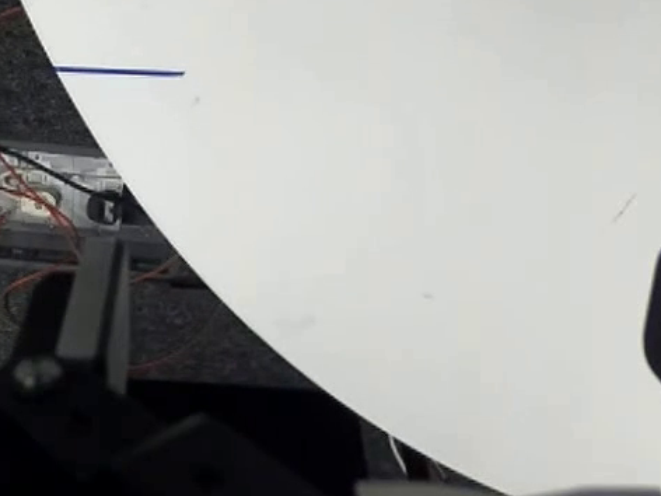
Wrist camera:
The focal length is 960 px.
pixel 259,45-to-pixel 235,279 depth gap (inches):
3.1
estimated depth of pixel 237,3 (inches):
18.0
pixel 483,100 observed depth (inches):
19.7
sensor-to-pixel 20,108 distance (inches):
51.0
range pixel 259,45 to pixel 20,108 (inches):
36.3
